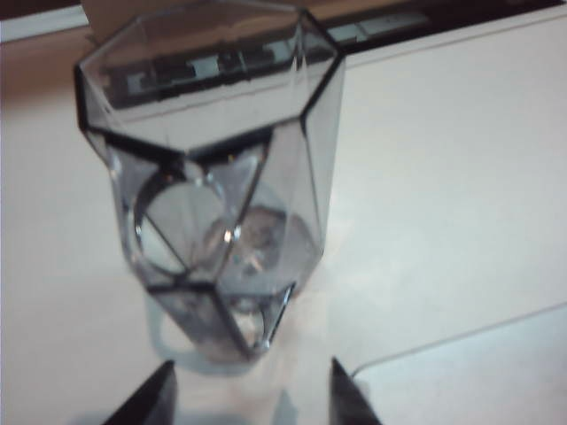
Give me the depth of the spot at pixel 210,308. (Unit: m) Answer in JSON.
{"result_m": 0.102}
Please determine whether the spot at pixel 409,370 is closer to the camera than the spot at pixel 408,60. Answer in JSON.
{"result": true}
Looking at this photo, what's the depth of the spot at pixel 202,316? (Unit: m) Answer in JSON.
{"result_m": 0.107}
Looking at this photo, is the spot at pixel 75,22 or the spot at pixel 54,312 farther from where the picture was taken? Answer in JSON.
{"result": "spot at pixel 75,22"}
Any idea how far the spot at pixel 202,316 is from the spot at pixel 410,191? (Unit: m) Answer in JSON.
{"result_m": 0.147}
What's the range from the camera to the spot at pixel 410,191? (Unit: m) Answer in JSON.
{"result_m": 0.218}
Roughly how far is the spot at pixel 54,312 from the spot at pixel 210,308 in the actual scene? (Unit: m) Answer in JSON.
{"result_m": 0.125}
How far does the spot at pixel 409,370 sit from the spot at pixel 75,22? (Unit: m) Answer in JSON.
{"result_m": 0.385}
